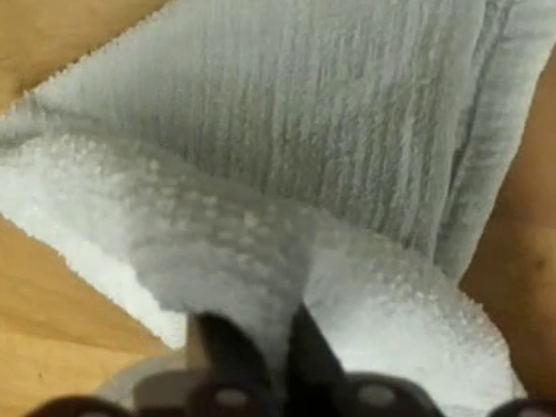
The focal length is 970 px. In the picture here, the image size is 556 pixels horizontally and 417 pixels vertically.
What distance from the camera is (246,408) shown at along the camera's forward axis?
12.7cm

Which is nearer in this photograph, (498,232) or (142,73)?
(142,73)

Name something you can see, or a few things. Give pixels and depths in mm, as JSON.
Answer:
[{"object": "towel", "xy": [346, 61], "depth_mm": 305}]

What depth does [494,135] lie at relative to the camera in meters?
0.319

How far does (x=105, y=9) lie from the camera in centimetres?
31.9

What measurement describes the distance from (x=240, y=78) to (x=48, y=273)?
0.388 feet

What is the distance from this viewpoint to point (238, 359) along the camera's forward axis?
14.4cm

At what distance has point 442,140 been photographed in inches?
12.40

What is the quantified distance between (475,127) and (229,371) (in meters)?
0.198

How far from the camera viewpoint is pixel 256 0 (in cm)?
29.9

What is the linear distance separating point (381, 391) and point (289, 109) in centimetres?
18.4

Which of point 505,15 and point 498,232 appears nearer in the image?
point 505,15

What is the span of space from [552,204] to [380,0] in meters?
0.090

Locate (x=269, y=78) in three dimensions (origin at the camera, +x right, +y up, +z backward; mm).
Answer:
(-3, 40, -307)

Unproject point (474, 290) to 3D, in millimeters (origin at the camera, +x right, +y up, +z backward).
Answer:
(64, -28, -348)

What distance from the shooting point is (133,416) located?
122mm

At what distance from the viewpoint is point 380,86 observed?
30.9 cm
